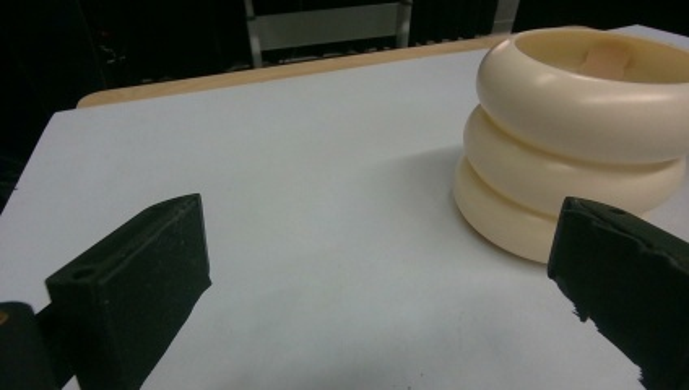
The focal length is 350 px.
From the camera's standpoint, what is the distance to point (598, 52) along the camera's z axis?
196 mm

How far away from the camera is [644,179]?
0.151 metres

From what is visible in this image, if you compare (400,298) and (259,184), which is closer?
(400,298)

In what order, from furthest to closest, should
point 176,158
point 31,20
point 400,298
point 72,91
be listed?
1. point 72,91
2. point 31,20
3. point 176,158
4. point 400,298

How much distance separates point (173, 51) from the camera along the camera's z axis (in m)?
1.687

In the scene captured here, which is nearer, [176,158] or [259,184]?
[259,184]

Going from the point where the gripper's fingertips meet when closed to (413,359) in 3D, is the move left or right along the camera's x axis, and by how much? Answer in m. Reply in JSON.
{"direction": "right", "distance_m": 0.021}

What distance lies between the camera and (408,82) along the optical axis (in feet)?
1.262

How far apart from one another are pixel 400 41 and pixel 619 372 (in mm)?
1812

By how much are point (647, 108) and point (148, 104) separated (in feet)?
1.248

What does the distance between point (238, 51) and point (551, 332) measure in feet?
6.139

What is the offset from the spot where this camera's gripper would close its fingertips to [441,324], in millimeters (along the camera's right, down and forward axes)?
(36, 53, 53)

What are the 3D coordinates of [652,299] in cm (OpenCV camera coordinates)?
(5.3, 1.8, 6.0)

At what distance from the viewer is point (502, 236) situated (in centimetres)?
18.8

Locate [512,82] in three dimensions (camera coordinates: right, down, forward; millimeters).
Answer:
(73, -49, 153)

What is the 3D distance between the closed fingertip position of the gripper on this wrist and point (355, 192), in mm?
128

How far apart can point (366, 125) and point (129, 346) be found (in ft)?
0.888

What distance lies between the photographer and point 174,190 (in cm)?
24.4

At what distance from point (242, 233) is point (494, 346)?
5.81 inches

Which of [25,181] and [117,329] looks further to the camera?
[25,181]

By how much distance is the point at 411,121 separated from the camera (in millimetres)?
318

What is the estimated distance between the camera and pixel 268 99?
1.162 feet

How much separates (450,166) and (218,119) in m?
0.209

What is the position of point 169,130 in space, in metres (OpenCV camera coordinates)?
(-0.153, -0.057, 0.308)

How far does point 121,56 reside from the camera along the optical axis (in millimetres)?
1496

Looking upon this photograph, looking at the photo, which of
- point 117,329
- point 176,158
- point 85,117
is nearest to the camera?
point 117,329

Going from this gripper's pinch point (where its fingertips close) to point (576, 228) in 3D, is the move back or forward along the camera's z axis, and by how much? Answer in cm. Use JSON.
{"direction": "back", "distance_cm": 4.0}
